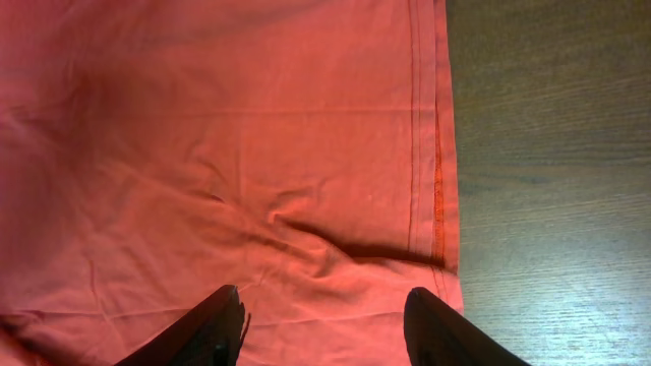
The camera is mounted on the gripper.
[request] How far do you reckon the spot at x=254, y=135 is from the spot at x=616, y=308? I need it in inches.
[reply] 12.8 in
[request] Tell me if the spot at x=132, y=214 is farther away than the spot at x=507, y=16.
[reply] yep
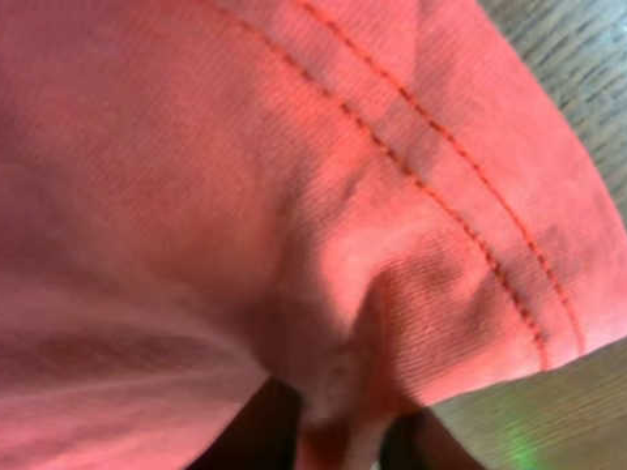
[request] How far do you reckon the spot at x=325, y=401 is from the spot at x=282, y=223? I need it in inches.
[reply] 1.5 in
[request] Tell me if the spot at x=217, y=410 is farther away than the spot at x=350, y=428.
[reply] yep
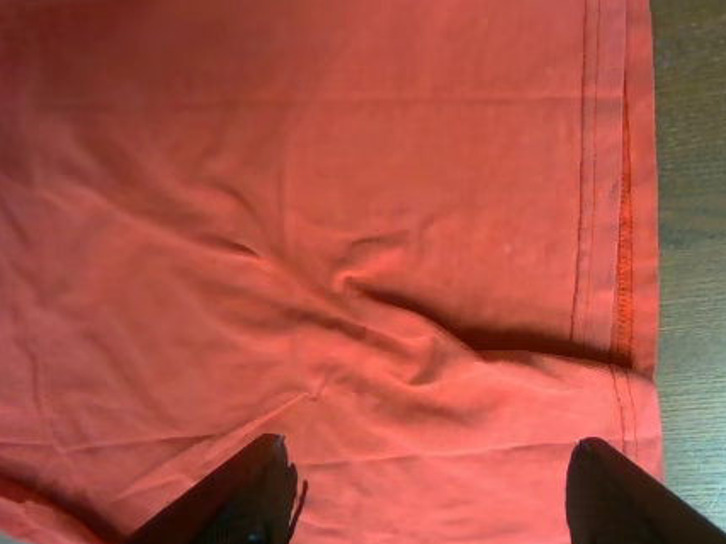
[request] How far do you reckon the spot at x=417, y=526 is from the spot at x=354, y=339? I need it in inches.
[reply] 4.4 in
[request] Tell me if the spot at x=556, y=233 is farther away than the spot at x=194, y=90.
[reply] nope
